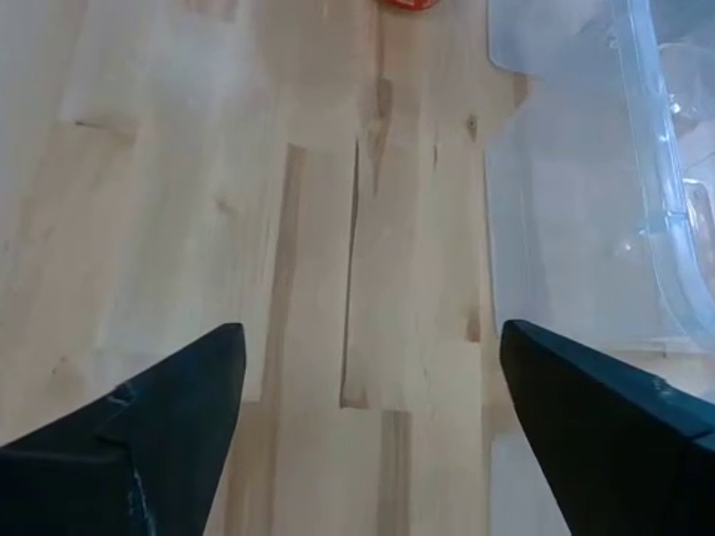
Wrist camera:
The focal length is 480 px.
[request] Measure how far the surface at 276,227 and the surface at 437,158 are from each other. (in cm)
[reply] roughly 12.3 cm
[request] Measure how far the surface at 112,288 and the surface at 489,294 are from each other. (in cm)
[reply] roughly 22.4 cm
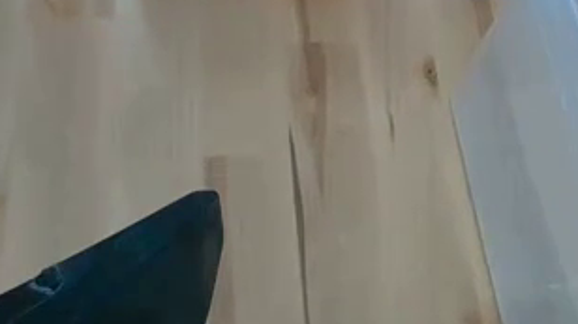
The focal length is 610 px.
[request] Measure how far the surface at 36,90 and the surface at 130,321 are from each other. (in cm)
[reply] roughly 26.8 cm
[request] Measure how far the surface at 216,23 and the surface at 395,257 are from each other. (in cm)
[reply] roughly 15.9 cm
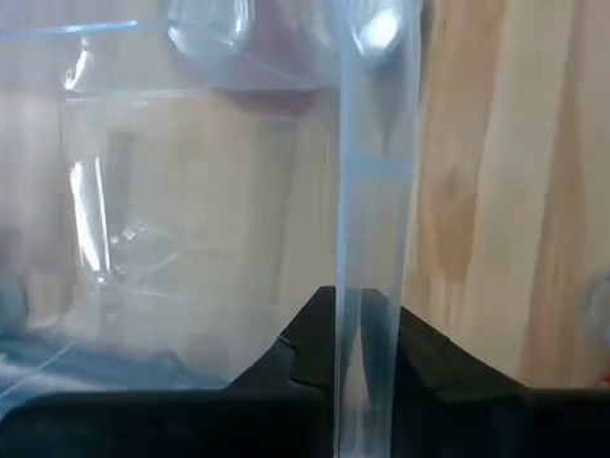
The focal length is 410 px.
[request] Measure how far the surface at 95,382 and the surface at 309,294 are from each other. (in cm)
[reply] roughly 19.5 cm
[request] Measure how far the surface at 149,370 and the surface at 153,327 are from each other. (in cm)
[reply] roughly 3.8 cm
